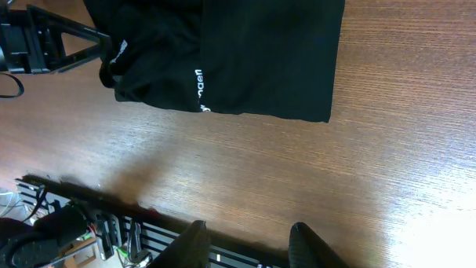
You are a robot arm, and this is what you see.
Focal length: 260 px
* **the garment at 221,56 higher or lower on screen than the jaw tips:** Higher.
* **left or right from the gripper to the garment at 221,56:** Left.
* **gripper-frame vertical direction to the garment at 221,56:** Up.
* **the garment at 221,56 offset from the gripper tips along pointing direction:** 23.7 cm.
